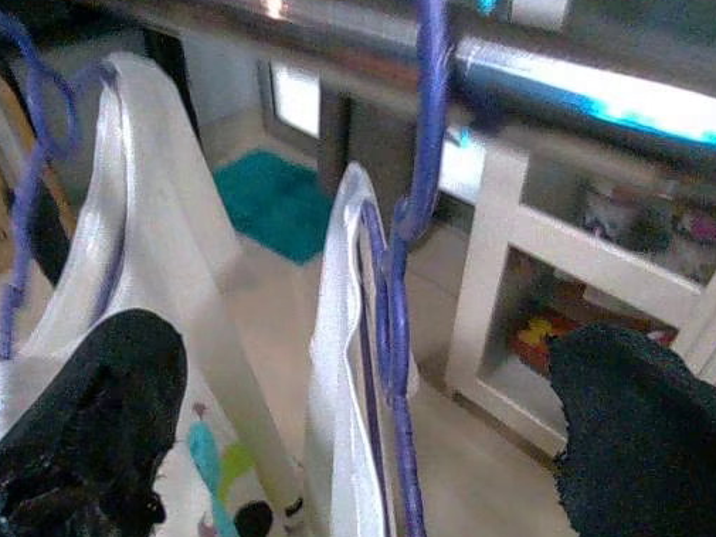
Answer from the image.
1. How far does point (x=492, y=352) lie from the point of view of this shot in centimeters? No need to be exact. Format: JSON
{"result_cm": 100}
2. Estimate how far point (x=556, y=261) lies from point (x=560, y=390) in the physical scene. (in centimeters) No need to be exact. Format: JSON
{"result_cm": 71}
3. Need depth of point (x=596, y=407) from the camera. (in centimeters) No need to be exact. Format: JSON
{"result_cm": 9}
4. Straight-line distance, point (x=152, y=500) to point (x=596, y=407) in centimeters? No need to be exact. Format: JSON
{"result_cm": 7}
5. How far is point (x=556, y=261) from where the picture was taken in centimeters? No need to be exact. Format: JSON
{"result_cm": 77}
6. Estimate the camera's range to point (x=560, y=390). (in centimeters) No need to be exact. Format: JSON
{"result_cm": 10}
